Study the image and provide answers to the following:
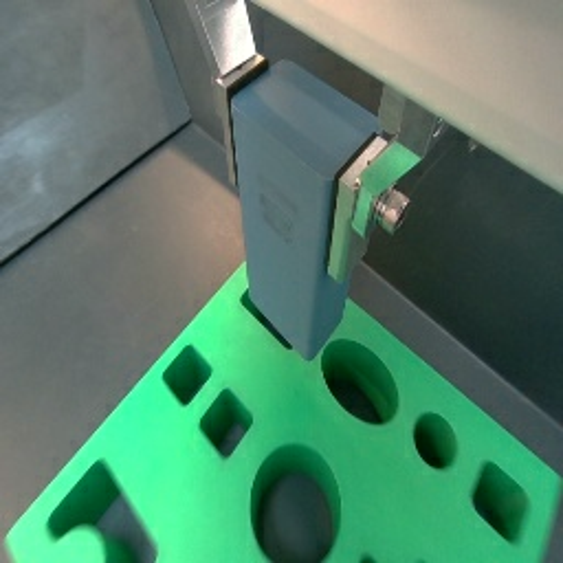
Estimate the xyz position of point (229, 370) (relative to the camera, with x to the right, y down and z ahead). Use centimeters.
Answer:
(-3.1, 4.6, 23.4)

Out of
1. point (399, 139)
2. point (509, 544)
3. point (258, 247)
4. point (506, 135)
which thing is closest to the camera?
point (506, 135)

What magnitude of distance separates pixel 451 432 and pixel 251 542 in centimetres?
13.0

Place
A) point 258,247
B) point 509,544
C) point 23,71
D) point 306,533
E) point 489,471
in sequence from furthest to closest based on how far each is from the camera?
point 23,71, point 306,533, point 489,471, point 509,544, point 258,247

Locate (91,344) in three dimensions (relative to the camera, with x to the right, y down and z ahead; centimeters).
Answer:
(-16.4, 4.2, 30.5)

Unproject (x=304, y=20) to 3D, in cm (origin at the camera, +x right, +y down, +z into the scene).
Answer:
(0.7, -4.8, 8.3)

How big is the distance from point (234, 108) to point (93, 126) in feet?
1.137

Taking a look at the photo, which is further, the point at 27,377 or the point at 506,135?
the point at 27,377

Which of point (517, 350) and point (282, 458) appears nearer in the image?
point (282, 458)

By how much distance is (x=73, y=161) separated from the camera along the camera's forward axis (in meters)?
0.384

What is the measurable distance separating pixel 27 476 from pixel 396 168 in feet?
0.988

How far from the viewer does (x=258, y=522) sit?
233 millimetres

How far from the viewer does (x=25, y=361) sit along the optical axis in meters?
0.298

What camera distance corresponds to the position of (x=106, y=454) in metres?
0.211

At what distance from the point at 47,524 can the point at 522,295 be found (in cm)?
32.8

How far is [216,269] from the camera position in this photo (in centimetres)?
33.7

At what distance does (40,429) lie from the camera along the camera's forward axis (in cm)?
27.0

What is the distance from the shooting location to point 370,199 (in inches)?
3.95

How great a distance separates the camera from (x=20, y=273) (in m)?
0.345

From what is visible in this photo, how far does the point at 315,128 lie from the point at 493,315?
22.5cm

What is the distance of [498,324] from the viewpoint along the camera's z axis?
265mm

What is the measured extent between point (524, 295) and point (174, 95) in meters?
0.412

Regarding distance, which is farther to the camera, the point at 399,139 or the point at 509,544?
the point at 509,544
